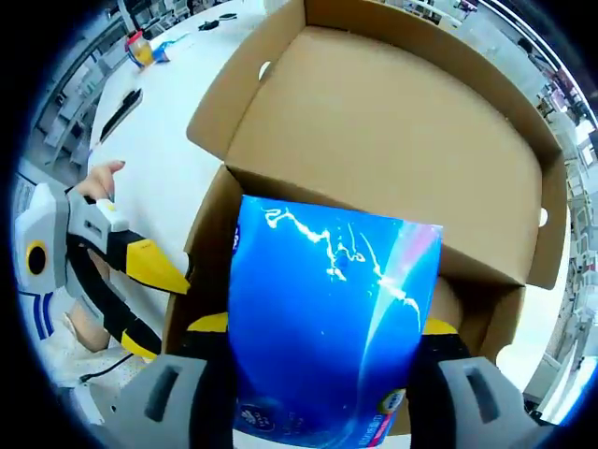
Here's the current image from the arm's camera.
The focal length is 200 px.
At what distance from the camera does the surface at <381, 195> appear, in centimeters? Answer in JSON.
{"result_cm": 10.8}
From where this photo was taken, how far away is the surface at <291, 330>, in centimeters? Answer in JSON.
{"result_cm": 6.8}
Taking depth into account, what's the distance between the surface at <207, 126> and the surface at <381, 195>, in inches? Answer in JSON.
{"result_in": 4.2}
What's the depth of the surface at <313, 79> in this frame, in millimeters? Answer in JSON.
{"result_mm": 106}
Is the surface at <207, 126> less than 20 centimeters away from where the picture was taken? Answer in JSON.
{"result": true}
